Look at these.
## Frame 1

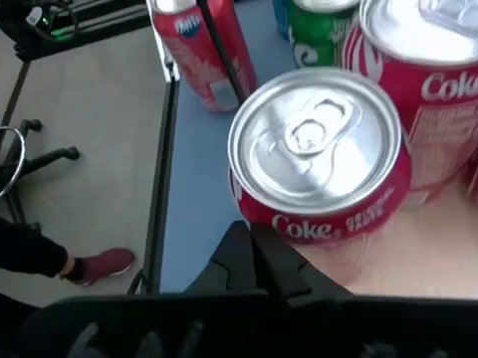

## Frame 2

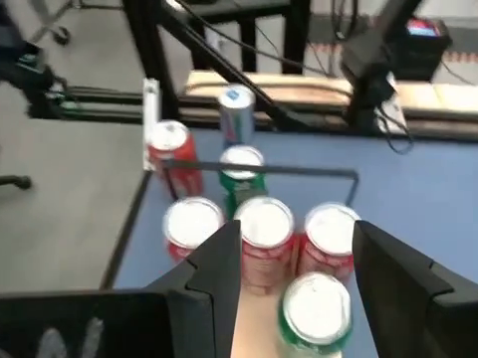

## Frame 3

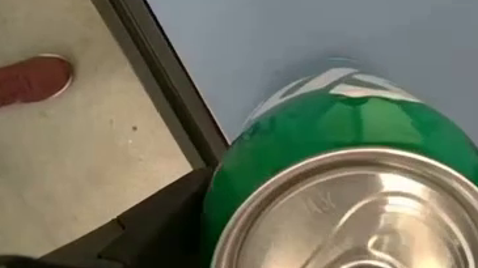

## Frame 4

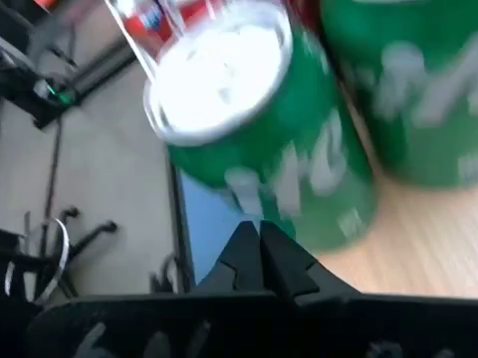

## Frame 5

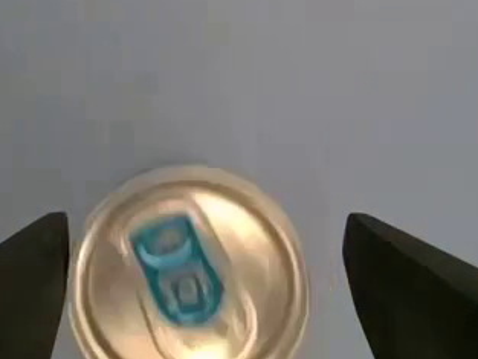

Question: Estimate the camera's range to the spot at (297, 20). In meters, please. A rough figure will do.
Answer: approximately 0.24m

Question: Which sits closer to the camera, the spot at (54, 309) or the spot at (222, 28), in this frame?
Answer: the spot at (54, 309)

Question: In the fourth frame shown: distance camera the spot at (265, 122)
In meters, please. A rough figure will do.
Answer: approximately 0.09m

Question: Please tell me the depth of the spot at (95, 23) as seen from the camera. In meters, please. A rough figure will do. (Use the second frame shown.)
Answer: approximately 2.45m

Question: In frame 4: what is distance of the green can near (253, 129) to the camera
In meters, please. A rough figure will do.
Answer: approximately 0.09m

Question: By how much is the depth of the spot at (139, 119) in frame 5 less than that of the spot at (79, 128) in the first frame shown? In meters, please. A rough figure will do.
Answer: 1.31m

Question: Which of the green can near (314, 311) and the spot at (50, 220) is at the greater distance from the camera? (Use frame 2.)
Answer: the spot at (50, 220)

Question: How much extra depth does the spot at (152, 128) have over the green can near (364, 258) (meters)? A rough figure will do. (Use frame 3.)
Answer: approximately 0.98m

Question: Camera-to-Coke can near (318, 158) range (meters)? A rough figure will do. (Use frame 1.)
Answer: approximately 0.10m

